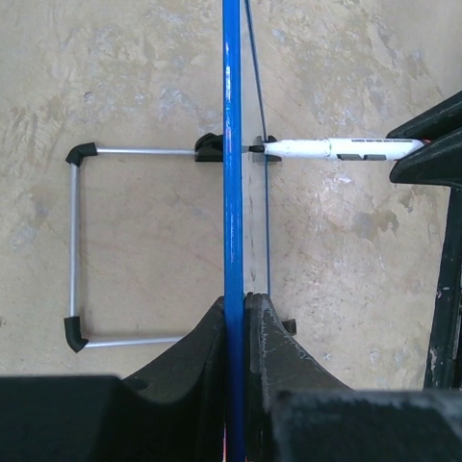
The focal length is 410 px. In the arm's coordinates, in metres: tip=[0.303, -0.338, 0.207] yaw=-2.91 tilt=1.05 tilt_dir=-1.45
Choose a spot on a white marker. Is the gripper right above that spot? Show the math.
White marker: pixel (336, 148)
Going straight down, the gripper lands at: (207, 309)
Gap right in the picture: about 0.047 m
Gap up in the picture: about 0.072 m
Picture right, in the arm's axes = (cos(yaw), sin(yaw)) = (cos(-2.91), sin(-2.91)) = (-0.973, -0.230)
Picture up, in the arm's axes = (-sin(yaw), cos(yaw)) = (0.230, -0.973)
Move = gap right * picture right + gap up * picture up = 0.047 * (-0.973, -0.230) + 0.072 * (0.230, -0.973) = (-0.029, -0.081) m
New position = tip + move = (0.303, -0.338) + (-0.029, -0.081) = (0.274, -0.419) m
Length of the move = sqrt((-0.029)^2 + (-0.081)^2) = 0.086 m
Lined up (within 0.02 m)? 0.086 >= 0.02, so no
